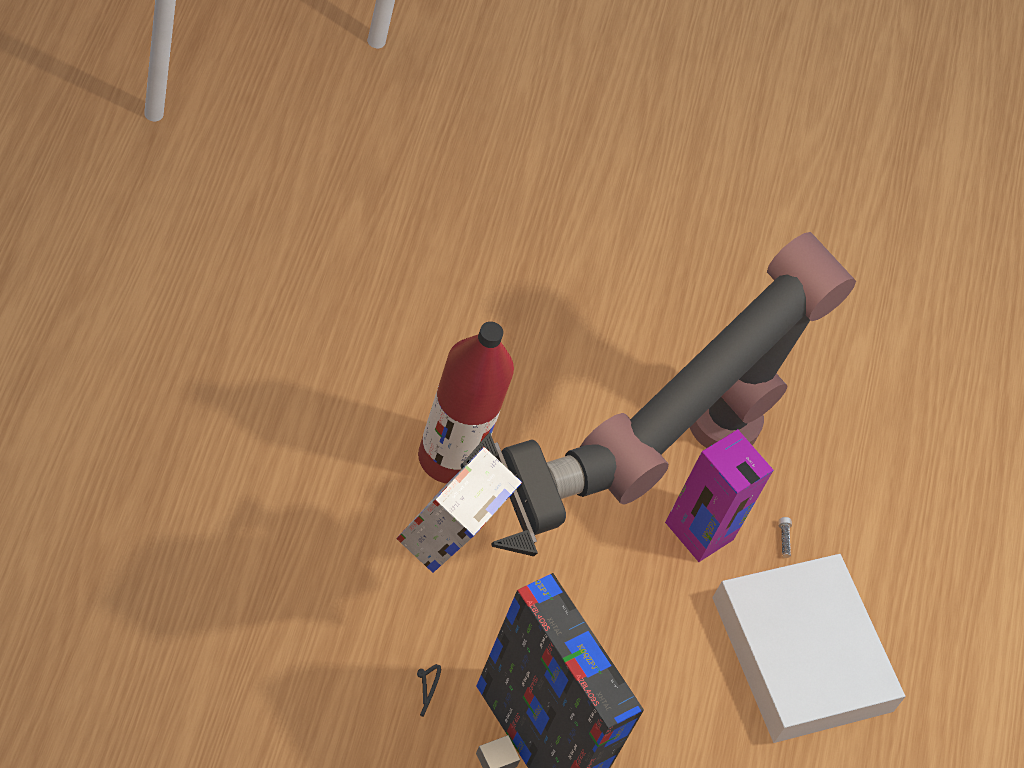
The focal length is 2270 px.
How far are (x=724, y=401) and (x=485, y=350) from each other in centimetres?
43.5

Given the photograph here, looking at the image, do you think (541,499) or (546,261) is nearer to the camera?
(541,499)

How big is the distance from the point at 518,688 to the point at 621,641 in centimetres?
24.1

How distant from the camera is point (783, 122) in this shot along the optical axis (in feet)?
11.744

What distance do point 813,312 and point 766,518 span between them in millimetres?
363

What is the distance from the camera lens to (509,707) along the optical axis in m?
2.873

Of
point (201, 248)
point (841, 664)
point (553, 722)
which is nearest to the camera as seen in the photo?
point (553, 722)

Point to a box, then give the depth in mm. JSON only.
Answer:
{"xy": [807, 647], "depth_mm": 3013}

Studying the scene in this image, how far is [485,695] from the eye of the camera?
9.602 ft

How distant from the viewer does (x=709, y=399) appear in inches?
114.24

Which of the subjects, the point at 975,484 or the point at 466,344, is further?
the point at 975,484

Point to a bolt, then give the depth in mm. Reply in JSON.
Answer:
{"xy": [785, 535], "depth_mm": 3145}

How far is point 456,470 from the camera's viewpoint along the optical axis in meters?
3.070

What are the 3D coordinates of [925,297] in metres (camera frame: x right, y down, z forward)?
(0.627, -0.131, 3.443)

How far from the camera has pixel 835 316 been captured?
3.390 m

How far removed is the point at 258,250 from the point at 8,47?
1.647 feet

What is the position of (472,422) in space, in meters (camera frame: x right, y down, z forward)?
(-0.052, 0.050, 2.968)

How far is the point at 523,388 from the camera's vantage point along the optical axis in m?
3.209

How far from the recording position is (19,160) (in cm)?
325.1
